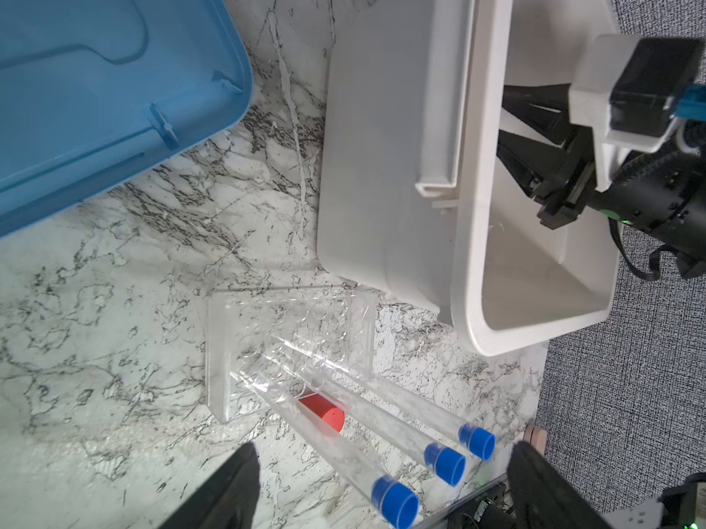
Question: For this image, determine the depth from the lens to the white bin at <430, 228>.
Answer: ~0.166 m

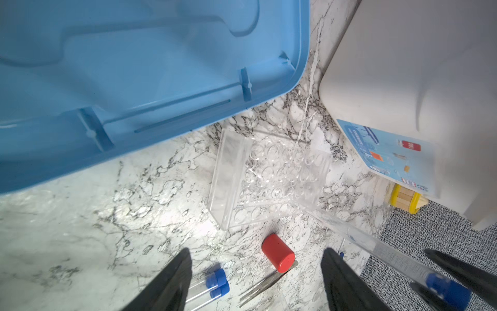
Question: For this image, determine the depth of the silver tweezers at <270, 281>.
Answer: ~0.275 m

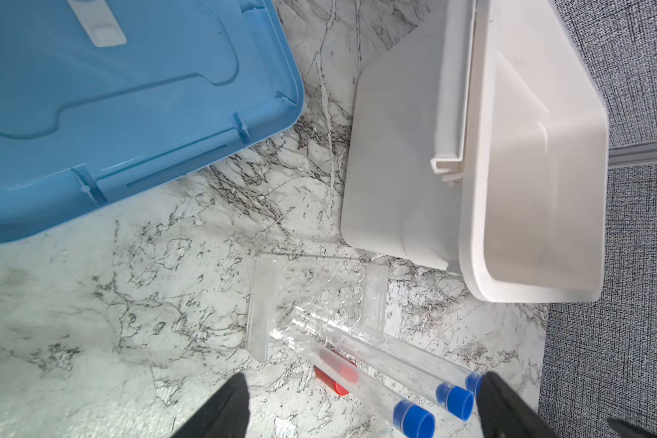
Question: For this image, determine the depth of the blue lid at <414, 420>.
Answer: ~0.151 m

